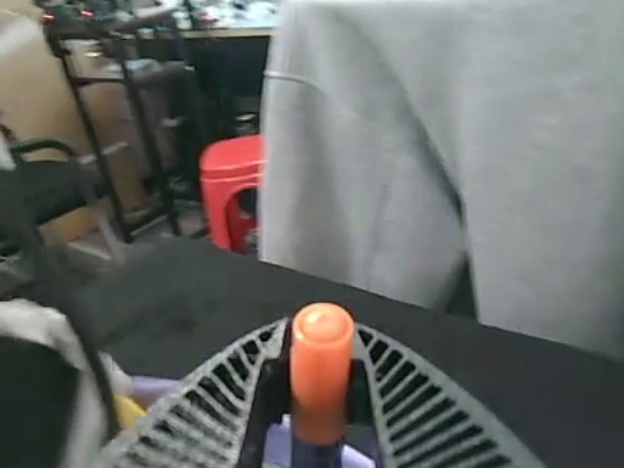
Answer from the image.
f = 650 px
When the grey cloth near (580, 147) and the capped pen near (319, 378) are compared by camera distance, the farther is the grey cloth.
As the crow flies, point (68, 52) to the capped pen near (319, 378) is 218.7 centimeters.
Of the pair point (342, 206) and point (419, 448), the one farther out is point (342, 206).
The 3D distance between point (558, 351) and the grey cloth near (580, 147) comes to 19.2 centimeters.
